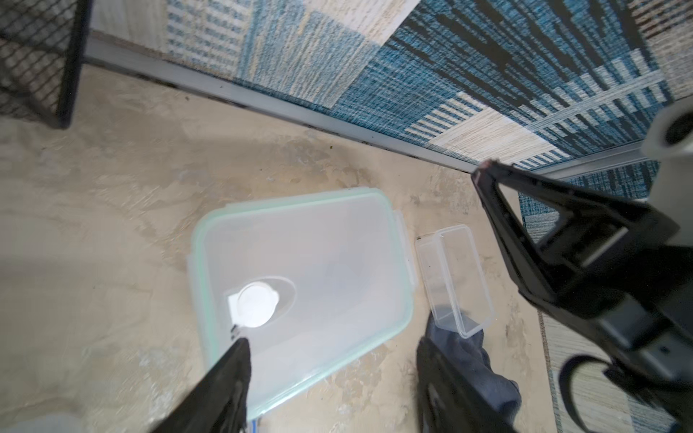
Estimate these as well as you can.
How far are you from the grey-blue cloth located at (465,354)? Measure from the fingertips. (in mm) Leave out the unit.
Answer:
335
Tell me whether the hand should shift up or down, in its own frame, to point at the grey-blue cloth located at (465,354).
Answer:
down
